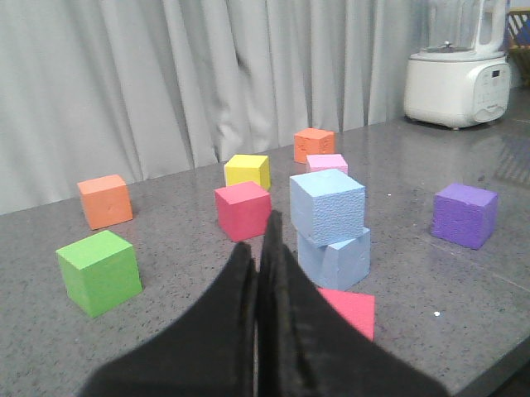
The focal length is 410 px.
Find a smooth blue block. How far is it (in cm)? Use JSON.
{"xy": [326, 198], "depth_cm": 40.9}
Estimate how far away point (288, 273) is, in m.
0.098
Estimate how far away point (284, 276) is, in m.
0.096
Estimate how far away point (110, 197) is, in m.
0.616
